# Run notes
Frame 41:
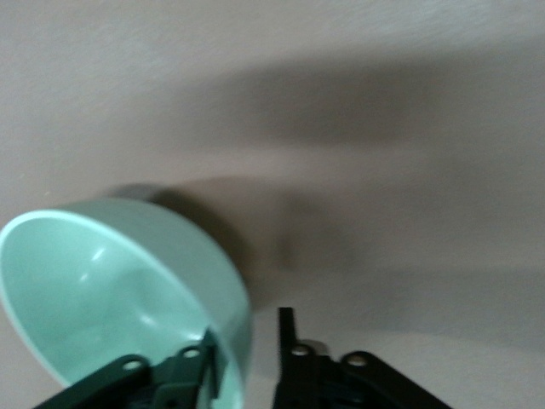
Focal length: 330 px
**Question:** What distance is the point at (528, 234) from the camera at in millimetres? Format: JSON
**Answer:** {"answer_mm": 122}

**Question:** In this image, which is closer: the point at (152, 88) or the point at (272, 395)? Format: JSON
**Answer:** {"answer": "point at (152, 88)"}

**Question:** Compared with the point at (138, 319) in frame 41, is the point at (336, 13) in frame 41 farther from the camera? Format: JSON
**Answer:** {"answer": false}

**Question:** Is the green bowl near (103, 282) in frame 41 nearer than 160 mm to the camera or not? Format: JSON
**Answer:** {"answer": false}

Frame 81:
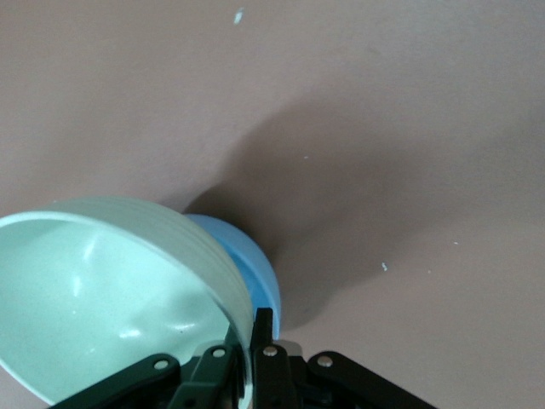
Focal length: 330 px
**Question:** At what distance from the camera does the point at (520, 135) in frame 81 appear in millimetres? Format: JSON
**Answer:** {"answer_mm": 183}

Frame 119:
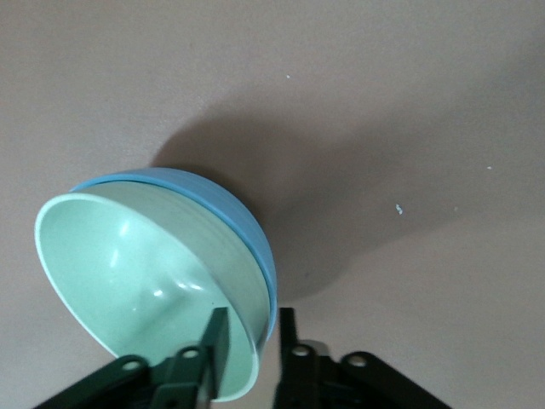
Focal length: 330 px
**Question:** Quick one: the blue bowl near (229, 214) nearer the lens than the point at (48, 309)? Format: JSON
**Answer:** {"answer": true}

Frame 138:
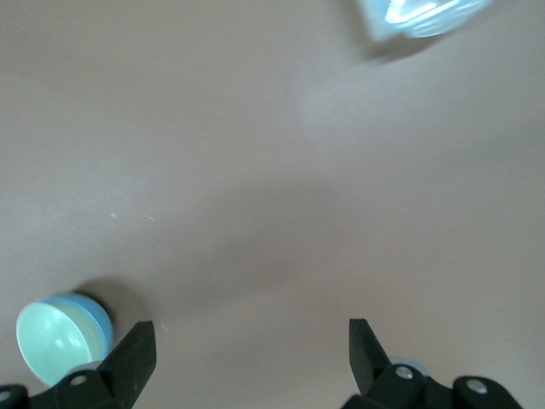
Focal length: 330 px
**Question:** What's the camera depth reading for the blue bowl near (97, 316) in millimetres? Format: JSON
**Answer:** {"answer_mm": 472}

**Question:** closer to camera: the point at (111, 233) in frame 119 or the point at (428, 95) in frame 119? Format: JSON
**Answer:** {"answer": "point at (428, 95) in frame 119"}

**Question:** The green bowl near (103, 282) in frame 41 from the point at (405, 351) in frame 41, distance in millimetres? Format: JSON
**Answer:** {"answer_mm": 176}

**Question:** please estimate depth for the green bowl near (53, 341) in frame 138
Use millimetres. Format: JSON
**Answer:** {"answer_mm": 457}

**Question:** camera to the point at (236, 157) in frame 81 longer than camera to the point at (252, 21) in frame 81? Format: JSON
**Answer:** {"answer": true}

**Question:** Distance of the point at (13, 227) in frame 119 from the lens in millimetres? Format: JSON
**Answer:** {"answer_mm": 251}

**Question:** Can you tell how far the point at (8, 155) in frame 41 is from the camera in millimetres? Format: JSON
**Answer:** {"answer_mm": 211}

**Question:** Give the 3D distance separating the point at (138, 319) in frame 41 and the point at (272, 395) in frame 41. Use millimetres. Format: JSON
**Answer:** {"answer_mm": 101}

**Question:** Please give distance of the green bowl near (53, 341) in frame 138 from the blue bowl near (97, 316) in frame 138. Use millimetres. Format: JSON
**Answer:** {"answer_mm": 64}

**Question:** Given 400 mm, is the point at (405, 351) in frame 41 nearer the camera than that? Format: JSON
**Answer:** {"answer": true}

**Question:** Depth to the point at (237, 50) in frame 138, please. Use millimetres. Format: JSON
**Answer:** {"answer_mm": 427}

